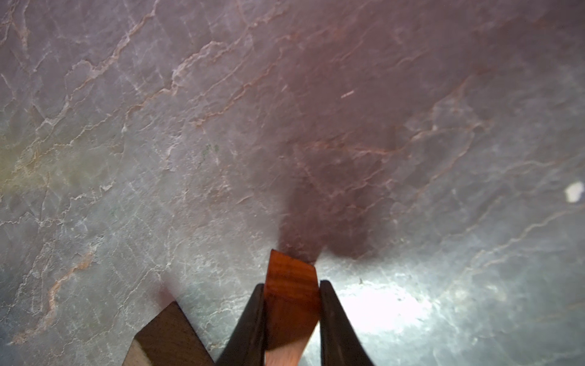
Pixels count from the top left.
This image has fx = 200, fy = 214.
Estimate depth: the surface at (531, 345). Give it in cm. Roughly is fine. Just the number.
9
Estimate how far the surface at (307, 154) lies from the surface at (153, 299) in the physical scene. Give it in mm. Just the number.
148
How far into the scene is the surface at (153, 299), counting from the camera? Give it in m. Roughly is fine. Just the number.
0.15
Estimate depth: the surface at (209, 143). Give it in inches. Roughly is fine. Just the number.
5
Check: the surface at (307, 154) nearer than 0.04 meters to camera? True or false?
False
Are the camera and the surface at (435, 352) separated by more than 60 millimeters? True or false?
True
